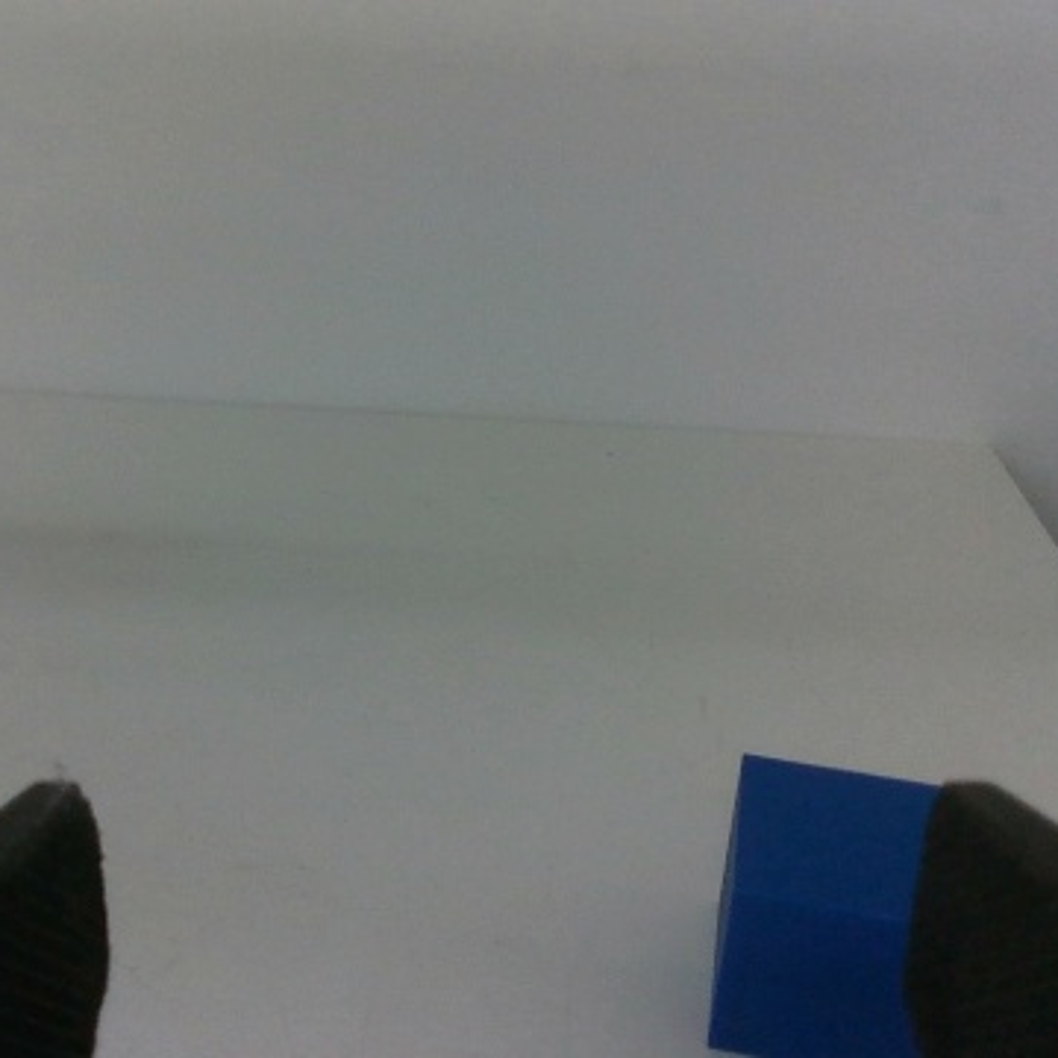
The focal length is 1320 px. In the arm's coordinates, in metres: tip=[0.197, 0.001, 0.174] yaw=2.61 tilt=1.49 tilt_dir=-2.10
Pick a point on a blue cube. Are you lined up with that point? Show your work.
Blue cube: pixel (824, 900)
Going straight down, the gripper lands: below the picture
Offset right in the picture ≈ 0.077 m
Offset up in the picture ≈ 0.128 m
Picture right, in the arm's axes = (cos(yaw), sin(yaw)) = (cos(2.61), sin(2.61)) = (-0.862, 0.507)
Picture up, in the arm's axes = (-sin(yaw), cos(yaw)) = (-0.507, -0.862)
Move = offset right × picture right + offset up × picture up = 0.077 × (-0.862, 0.507) + 0.128 × (-0.507, -0.862) = (-0.131, -0.071) m
Target = tip + move = (0.197, 0.001) + (-0.131, -0.071) = (0.066, -0.070) m
Distance to move = √((-0.131)² + (-0.071)²) = 0.149 m
Lined up (within 0.02 m)? 0.149 ≥ 0.02, so no
